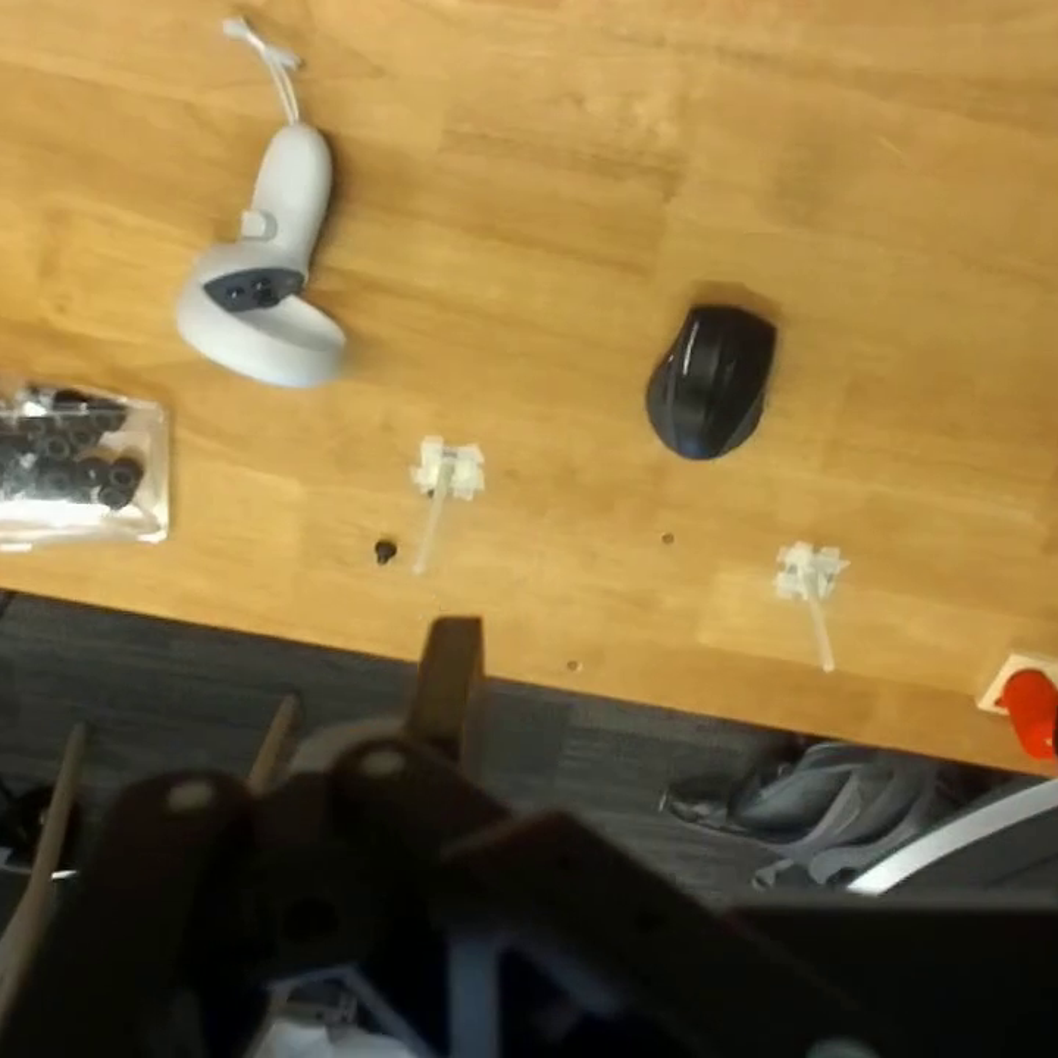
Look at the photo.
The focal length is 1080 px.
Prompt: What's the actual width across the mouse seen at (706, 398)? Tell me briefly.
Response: Something like 68 millimetres.

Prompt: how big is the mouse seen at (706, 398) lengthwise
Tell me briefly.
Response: I make the mouse seen at (706, 398) about 96 millimetres.

